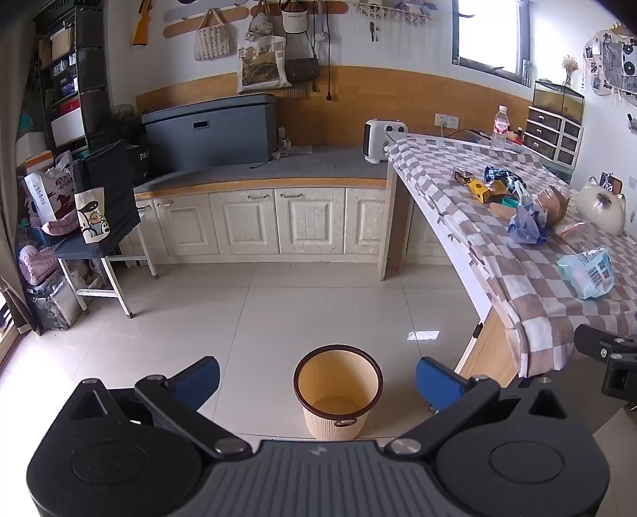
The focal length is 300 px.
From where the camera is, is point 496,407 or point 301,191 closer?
point 496,407

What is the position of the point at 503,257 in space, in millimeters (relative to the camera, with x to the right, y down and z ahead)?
(265, -47, 363)

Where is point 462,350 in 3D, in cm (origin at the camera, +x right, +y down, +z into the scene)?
(61.3, 25.7, 114.5)

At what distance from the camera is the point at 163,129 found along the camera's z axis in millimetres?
1312

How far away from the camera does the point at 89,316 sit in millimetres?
1329

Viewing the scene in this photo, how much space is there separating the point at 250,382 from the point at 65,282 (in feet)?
3.975

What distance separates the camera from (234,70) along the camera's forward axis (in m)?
1.412

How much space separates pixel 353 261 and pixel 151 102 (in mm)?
1750

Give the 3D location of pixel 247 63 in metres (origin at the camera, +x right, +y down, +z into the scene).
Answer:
(-0.410, -1.319, 1.314)

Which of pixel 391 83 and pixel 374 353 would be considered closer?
pixel 374 353

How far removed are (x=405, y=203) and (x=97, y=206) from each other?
137.8 centimetres

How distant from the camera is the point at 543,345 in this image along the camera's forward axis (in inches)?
10.55

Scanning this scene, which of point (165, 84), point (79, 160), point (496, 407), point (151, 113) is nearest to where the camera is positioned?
point (496, 407)

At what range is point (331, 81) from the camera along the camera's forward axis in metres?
1.470

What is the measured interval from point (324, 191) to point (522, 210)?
42.97 inches

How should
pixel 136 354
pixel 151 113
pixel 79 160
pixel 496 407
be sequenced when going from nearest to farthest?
pixel 496 407 → pixel 79 160 → pixel 136 354 → pixel 151 113

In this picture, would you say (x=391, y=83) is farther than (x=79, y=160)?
Yes

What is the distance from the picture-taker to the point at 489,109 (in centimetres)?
146.9

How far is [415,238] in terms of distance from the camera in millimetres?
1510

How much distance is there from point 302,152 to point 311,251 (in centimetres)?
59.1

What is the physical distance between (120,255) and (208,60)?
1356 millimetres

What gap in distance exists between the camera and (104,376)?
1.033 metres

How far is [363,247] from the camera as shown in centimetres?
157.3
